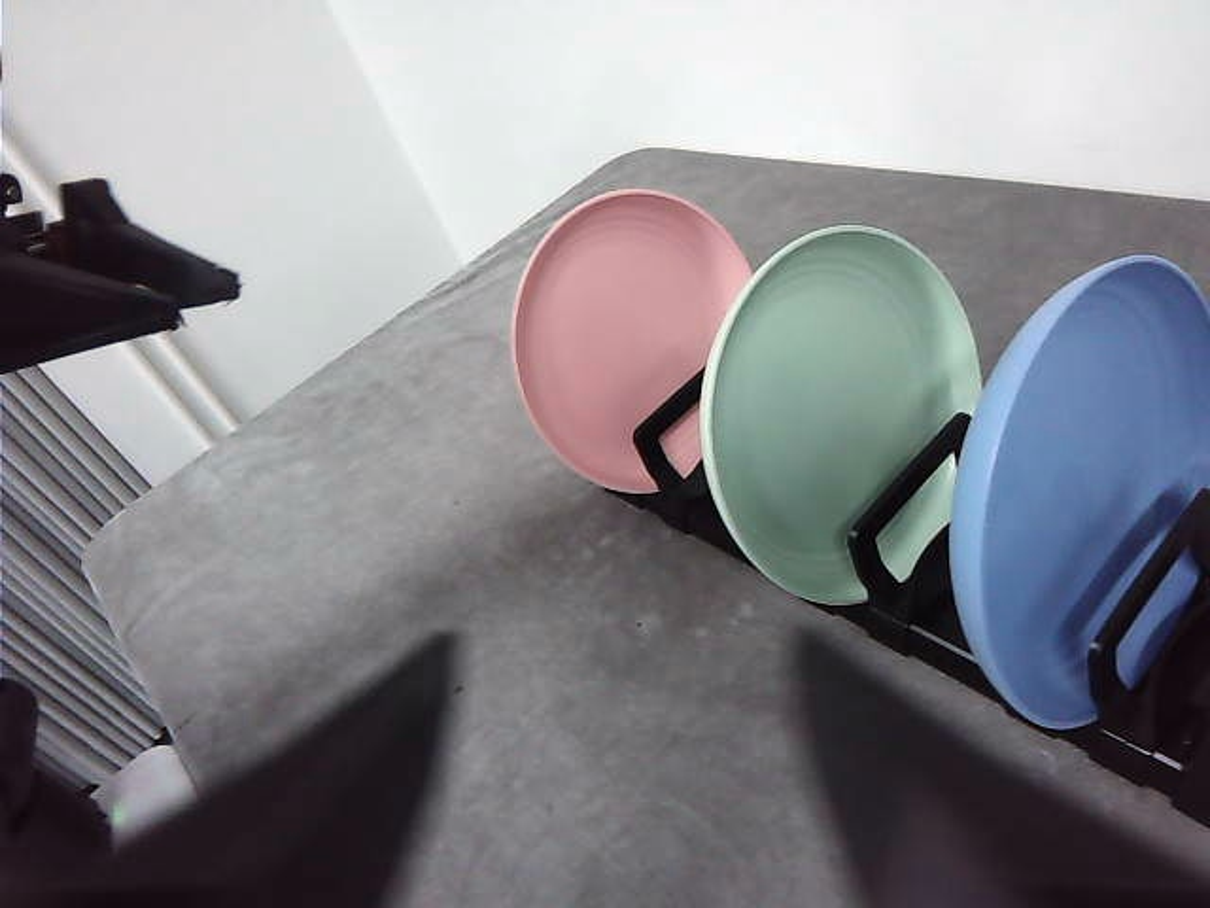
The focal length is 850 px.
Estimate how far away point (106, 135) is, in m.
1.305
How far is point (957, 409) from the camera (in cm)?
49.7
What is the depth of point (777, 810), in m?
0.409
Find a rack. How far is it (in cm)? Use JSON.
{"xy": [933, 594], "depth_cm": 45.7}
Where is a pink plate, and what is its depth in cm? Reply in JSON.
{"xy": [628, 331], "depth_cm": 58.8}
